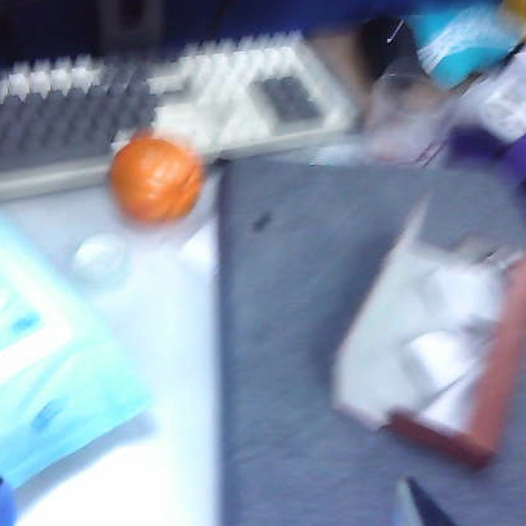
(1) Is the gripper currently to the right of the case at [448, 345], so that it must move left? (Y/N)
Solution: N
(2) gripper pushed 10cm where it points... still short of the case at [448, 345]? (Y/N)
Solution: Y
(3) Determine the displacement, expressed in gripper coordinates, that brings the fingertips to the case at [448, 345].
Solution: right: 13.6cm; down: 15.9cm; forward: 24.6cm
